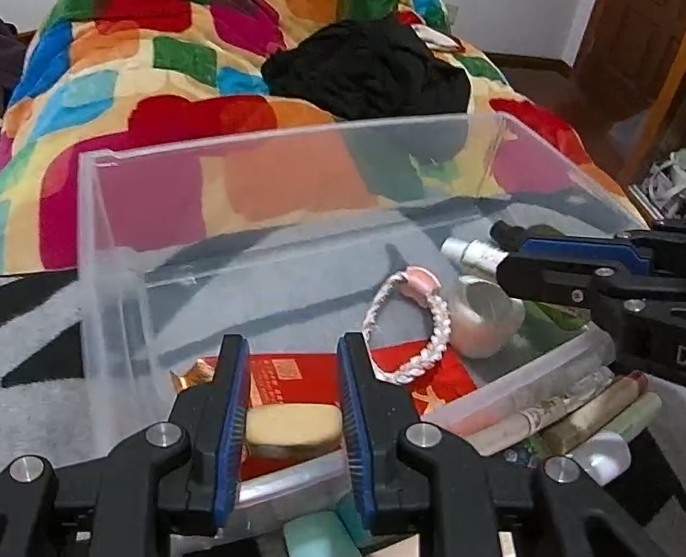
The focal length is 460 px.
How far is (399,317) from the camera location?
0.239 m

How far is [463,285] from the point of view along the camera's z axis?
0.224m

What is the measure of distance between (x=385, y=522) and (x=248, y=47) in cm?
73.6

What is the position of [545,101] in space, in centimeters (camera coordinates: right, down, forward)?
(99.2, -81.4, 192.0)

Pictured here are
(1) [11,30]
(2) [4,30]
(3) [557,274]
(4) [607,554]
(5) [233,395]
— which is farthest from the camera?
(1) [11,30]

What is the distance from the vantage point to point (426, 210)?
0.989 ft

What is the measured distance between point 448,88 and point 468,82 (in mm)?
36

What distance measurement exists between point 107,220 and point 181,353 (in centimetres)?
7.2

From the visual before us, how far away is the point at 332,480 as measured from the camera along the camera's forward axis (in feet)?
0.359

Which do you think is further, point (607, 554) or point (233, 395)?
point (233, 395)

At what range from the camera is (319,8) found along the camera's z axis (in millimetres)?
729

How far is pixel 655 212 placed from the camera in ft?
4.230

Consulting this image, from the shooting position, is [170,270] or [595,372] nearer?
[595,372]

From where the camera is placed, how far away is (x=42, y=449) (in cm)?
14.8

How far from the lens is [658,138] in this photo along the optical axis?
3.958 ft

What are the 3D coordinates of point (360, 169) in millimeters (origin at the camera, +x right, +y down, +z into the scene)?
(10, -61, 252)

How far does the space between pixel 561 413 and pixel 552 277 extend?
0.067 metres
